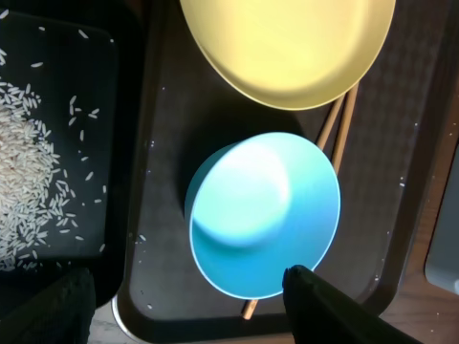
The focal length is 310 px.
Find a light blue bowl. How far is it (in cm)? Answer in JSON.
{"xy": [262, 202], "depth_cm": 26.1}
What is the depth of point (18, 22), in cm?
18.5
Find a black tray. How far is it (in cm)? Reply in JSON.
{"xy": [94, 71], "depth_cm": 20.4}
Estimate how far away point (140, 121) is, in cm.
18.7
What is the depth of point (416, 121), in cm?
30.8
